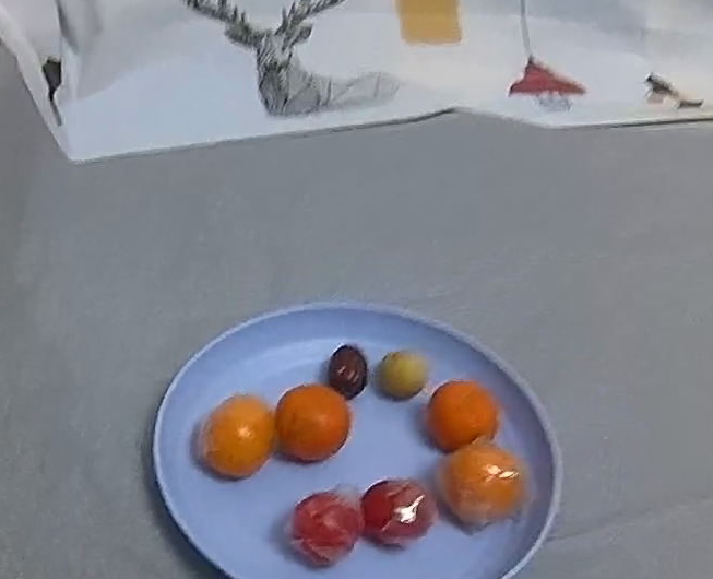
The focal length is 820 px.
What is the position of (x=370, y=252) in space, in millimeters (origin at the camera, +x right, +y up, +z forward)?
(10, 25, 547)

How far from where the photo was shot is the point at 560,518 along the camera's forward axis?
15.40 inches

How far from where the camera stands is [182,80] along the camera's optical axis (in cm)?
68.9

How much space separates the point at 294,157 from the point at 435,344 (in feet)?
0.79

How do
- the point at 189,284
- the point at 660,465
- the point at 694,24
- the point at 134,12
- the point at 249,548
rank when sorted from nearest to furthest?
the point at 249,548, the point at 660,465, the point at 189,284, the point at 134,12, the point at 694,24

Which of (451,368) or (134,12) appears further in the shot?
(134,12)

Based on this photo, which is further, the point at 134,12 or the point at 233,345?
the point at 134,12

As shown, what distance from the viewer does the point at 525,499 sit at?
0.38m

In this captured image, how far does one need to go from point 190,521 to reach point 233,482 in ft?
0.13

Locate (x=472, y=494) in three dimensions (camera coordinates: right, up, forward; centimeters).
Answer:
(5.5, -9.3, 36.7)

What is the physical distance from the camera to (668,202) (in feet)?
2.08

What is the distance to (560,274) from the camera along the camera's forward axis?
1.796 feet

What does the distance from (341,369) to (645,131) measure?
1.473 ft

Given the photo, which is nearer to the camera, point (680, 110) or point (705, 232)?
point (705, 232)

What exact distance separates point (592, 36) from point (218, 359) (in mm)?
573

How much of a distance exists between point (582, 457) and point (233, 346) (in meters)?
0.20

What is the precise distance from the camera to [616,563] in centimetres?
37.2

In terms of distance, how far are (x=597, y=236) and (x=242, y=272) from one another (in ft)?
0.86

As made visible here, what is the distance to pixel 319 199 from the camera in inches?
23.22

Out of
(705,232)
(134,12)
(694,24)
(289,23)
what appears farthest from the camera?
(694,24)

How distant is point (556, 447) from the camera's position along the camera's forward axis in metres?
0.40

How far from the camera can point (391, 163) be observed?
24.93 inches

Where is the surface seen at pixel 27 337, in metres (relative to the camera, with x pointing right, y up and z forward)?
(-0.172, -0.022, 0.402)
